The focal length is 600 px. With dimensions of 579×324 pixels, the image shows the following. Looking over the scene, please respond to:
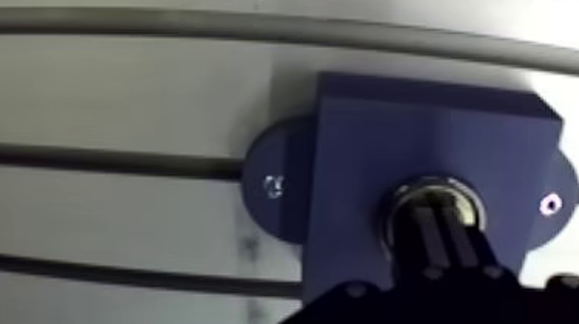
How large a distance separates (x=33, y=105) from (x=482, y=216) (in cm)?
15.4

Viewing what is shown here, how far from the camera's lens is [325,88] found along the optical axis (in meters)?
0.173

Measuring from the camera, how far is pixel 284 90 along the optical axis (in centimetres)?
19.0

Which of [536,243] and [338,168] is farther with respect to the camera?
[536,243]

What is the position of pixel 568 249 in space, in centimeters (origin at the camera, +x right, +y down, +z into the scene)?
(11.1, 3.5, 21.5)

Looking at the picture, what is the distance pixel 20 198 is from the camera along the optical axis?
0.210 meters

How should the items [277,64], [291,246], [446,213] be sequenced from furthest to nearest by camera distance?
[291,246], [277,64], [446,213]

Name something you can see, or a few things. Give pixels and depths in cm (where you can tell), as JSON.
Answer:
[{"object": "shiny bearing ring", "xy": [439, 187]}, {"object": "blue housing", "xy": [343, 156], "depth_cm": 17.2}]

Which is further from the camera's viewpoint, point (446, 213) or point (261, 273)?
point (261, 273)

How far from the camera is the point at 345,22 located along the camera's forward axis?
0.185m

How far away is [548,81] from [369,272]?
0.089 m

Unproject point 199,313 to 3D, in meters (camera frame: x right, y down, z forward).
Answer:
(-0.036, 0.061, 0.231)

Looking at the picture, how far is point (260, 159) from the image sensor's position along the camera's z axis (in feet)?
0.626

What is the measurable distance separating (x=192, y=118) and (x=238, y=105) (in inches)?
0.64

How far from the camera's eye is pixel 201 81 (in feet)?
0.621

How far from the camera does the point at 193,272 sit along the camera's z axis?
0.221 m

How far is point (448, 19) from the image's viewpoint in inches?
6.99

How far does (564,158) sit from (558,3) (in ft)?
0.177
